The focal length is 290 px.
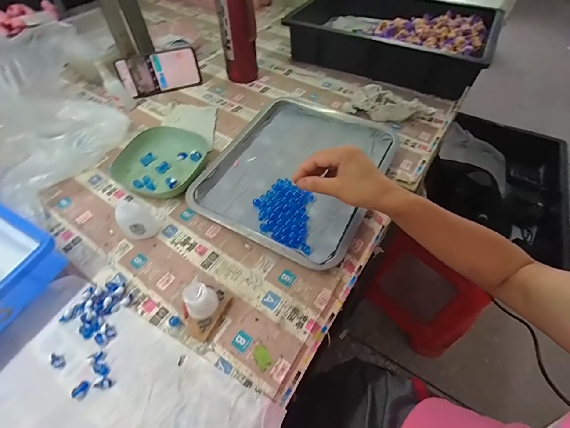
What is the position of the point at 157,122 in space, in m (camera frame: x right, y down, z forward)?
(-0.259, -0.186, 0.588)

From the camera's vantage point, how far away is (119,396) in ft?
1.05

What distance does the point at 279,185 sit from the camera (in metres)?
0.48

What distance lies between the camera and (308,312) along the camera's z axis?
36.6 cm

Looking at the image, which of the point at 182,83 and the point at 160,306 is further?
the point at 182,83

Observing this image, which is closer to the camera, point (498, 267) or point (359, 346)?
point (498, 267)

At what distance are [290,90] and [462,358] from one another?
1013mm

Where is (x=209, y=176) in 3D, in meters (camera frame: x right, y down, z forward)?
(-0.124, -0.062, 0.477)

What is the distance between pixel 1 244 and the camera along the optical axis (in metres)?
0.42

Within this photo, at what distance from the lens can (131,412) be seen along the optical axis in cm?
31.1

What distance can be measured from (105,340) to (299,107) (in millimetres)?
495

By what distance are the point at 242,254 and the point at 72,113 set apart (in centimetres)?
43.0

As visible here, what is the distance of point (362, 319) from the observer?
1.01m

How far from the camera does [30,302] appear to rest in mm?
368

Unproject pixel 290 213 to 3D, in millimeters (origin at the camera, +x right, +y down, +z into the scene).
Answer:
(9, 0, 442)

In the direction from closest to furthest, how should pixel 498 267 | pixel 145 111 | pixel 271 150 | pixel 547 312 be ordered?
pixel 547 312
pixel 498 267
pixel 271 150
pixel 145 111

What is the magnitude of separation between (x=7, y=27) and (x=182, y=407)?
3.326 ft

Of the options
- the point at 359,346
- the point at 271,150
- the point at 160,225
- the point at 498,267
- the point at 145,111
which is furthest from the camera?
the point at 359,346

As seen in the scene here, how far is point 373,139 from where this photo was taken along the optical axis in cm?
52.7

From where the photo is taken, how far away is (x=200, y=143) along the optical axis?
0.53m

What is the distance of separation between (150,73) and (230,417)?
0.64m

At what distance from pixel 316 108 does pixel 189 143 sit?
0.25m

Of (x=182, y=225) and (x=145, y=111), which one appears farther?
(x=145, y=111)
